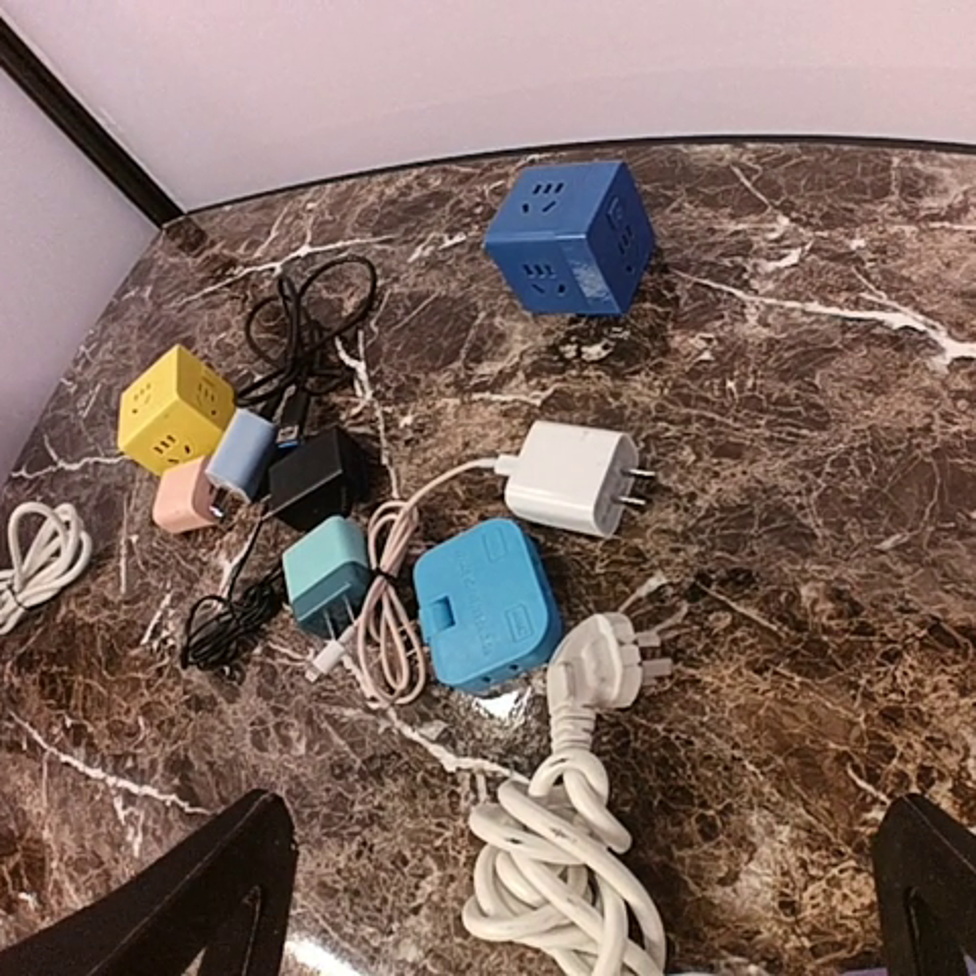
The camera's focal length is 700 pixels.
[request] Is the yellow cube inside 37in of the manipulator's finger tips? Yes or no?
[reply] Yes
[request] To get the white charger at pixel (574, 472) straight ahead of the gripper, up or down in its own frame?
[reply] Down
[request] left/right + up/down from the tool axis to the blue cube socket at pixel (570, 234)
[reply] 0.3in to the left, 2.4in up
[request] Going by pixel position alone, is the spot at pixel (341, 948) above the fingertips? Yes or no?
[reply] No
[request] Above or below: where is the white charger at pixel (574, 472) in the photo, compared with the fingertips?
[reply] Above
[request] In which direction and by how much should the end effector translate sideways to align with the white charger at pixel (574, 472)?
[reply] 0.2in to the left
